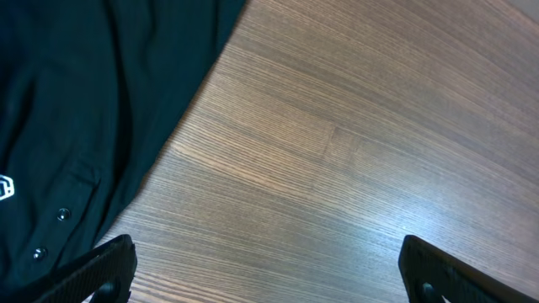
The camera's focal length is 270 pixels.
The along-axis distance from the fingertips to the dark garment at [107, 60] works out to 197 millimeters.
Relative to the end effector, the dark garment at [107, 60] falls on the left.
